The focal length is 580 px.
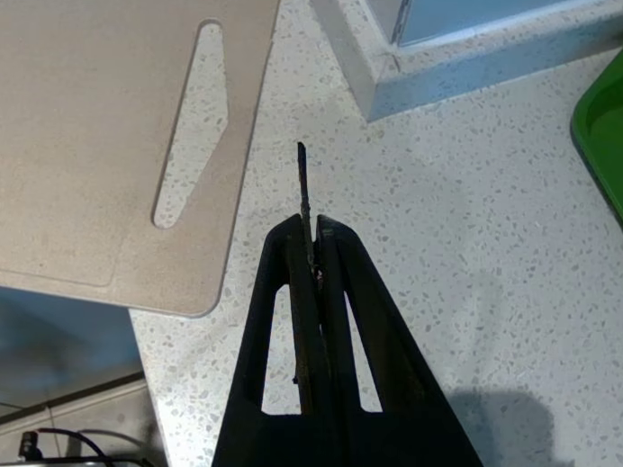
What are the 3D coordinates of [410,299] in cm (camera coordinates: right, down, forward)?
(5.4, 3.7, 32.6)

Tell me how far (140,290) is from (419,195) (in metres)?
0.170

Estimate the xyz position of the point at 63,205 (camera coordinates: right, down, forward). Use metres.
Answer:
(-0.145, -0.016, 0.329)

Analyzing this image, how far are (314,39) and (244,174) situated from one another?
0.110 m

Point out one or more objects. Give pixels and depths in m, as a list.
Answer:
- worktop [445, 289]: 0.331 m

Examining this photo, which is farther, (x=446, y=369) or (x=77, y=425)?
(x=77, y=425)

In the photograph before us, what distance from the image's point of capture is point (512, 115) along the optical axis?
37.9cm

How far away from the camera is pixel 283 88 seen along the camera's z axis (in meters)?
0.371

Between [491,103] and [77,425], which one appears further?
[77,425]

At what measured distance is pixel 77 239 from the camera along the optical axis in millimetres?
322

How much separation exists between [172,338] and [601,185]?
263 mm

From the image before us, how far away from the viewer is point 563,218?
14.02 inches

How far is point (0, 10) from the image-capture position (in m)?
0.381

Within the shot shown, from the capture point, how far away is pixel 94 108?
0.355 metres

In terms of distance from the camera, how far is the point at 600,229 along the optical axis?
35.7cm

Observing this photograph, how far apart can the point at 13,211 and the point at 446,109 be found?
269 mm

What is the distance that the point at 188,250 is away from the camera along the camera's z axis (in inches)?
12.70
